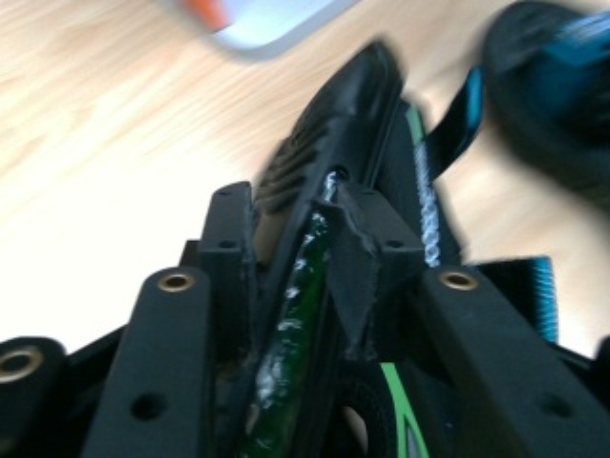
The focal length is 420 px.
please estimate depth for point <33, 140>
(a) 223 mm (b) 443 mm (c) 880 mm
a

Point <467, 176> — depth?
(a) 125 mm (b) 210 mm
b

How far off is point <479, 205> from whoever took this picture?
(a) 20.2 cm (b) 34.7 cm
a

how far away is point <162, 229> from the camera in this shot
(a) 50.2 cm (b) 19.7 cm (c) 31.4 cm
b

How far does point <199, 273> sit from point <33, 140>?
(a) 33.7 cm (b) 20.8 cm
b

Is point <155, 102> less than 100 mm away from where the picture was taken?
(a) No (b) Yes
a

